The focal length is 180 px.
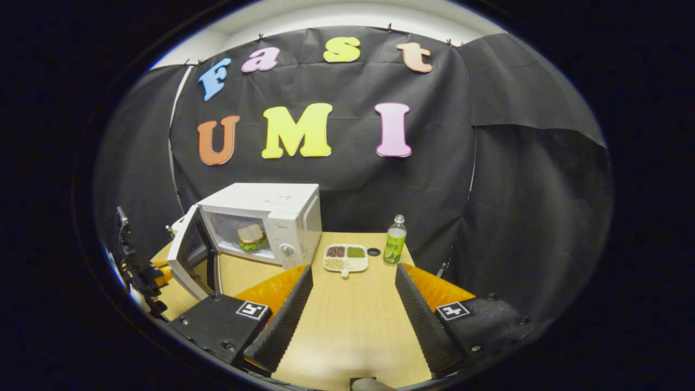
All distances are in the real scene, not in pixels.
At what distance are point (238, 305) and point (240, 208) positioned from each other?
1.528 ft

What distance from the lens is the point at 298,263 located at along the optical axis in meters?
0.476

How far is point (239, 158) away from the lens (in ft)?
2.662

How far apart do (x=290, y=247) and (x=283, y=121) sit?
70.3 centimetres

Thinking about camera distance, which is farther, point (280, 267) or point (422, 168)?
point (422, 168)

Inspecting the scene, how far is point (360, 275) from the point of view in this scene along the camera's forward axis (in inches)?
20.32

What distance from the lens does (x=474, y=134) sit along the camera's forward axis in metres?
0.675

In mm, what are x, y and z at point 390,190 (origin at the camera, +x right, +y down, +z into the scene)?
(203, -50, 839)

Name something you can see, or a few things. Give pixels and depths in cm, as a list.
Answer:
- small dark cap (374, 251): 63.1 cm

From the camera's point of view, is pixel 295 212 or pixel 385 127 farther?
pixel 385 127

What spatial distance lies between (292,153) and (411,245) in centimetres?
86.6

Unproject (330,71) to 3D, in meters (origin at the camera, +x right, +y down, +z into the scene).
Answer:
(-0.098, -0.748, 0.662)

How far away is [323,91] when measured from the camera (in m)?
0.711

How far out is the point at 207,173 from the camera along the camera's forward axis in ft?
2.731

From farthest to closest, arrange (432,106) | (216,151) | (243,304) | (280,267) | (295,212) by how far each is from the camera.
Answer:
(216,151)
(432,106)
(280,267)
(295,212)
(243,304)

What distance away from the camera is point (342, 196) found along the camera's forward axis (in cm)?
87.4

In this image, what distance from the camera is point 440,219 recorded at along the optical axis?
0.852m

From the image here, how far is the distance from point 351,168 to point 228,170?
2.347ft
